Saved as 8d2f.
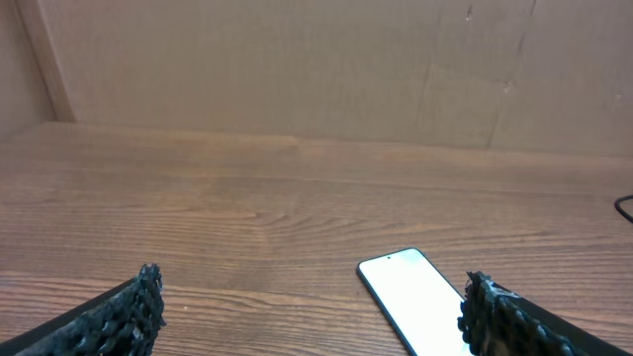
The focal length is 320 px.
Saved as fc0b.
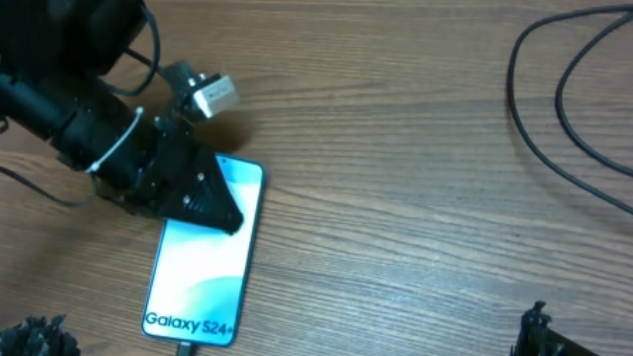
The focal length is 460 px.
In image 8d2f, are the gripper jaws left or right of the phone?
left
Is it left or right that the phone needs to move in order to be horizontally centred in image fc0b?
right
